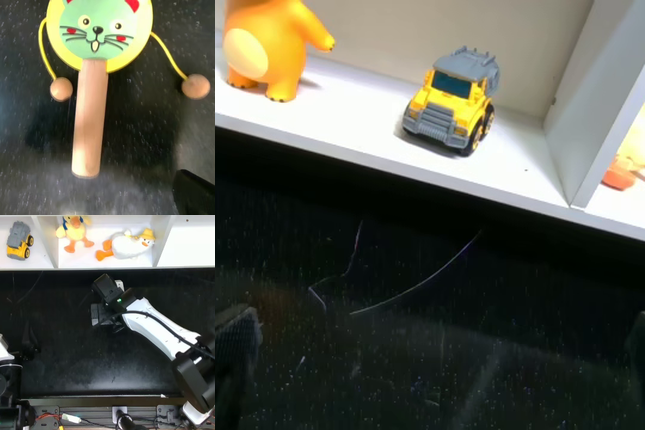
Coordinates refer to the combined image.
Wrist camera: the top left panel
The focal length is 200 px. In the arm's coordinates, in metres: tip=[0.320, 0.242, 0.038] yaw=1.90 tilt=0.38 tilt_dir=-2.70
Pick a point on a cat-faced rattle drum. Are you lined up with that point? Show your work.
Cat-faced rattle drum: at (91, 72)
Spot straight below the gripper: (89, 153)
Error right in the picture ≈ 0.002 m
Error up in the picture ≈ 0.046 m
Picture right, in the arm's axes = (cos(yaw), sin(yaw)) = (cos(1.90), sin(1.90)) = (-0.323, 0.946)
Picture up, in the arm's axes = (-sin(yaw), cos(yaw)) = (-0.946, -0.323)
Move = error right · picture right + error up · picture up = 0.002 · (-0.323, 0.946) + 0.046 · (-0.946, -0.323) = (-0.044, -0.013) m
Goal = tip + move = (0.320, 0.242) + (-0.044, -0.013) = (0.276, 0.229) m
Length of the move = √((-0.044)² + (-0.013)²) = 0.046 m
Lined up (within 0.02 m)? 0.046 ≥ 0.02, so no
